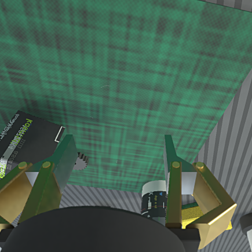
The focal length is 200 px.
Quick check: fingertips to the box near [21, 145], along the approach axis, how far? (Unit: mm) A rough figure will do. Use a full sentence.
In the gripper's forward direction, the gap from the tips to the box near [21, 145] measures 7 mm.

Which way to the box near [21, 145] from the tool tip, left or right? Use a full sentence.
With respect to the fingers, the box near [21, 145] is located on the left.

